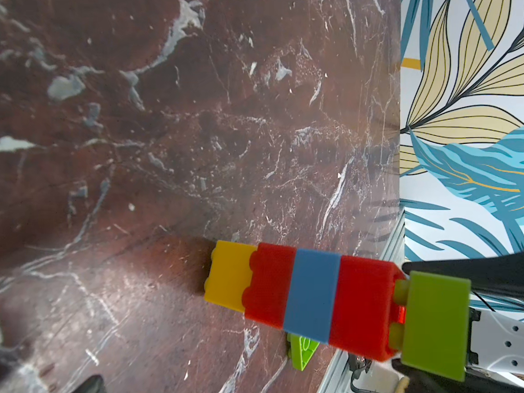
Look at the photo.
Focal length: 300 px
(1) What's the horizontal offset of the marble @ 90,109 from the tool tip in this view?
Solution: Left 0.063 m
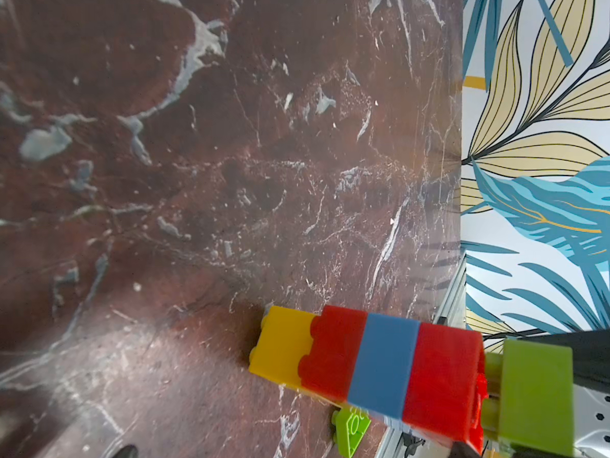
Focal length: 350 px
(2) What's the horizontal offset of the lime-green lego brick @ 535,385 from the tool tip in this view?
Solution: Right 0.079 m
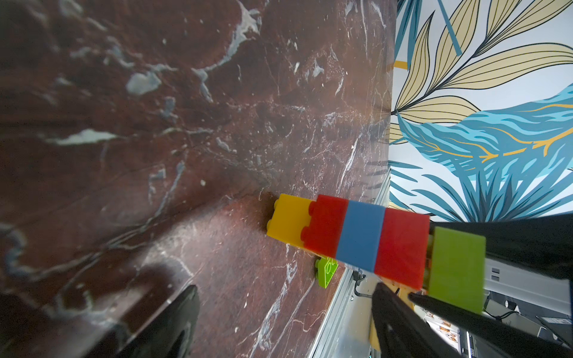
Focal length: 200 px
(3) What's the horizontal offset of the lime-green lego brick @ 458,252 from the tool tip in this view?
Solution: Right 0.079 m
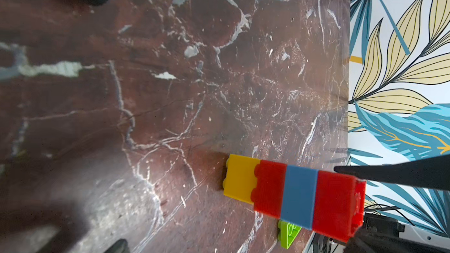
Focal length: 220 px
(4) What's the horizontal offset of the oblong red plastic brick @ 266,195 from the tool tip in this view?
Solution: Right 0.020 m
